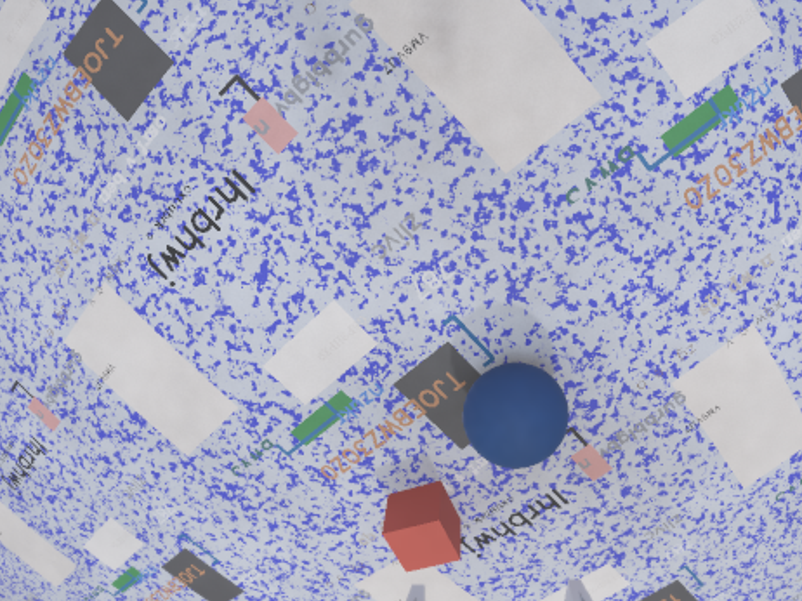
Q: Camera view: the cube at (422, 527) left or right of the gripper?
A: left
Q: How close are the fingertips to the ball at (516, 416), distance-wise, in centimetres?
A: 9.1 centimetres
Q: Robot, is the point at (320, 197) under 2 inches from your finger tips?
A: no
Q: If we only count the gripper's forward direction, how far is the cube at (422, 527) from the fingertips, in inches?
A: 4.0 inches
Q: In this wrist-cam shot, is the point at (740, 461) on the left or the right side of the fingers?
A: right
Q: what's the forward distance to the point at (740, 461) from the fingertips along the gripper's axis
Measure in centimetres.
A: 12.4 centimetres
